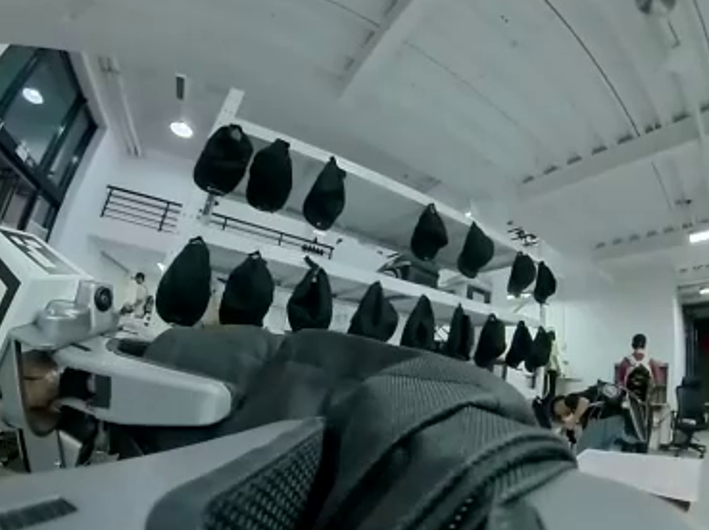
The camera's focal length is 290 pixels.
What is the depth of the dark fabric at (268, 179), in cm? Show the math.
Real span ≈ 22.7 cm
Edge pixels: (268, 144), (268, 212)
Span in the image = 212 − 144 = 68 px
Depth = focal length × real span ÷ span in the image = 290 × 22.7 ÷ 68 = 96.8 cm
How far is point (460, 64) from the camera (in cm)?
153.4
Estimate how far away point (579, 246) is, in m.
3.41
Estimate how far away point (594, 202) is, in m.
2.55
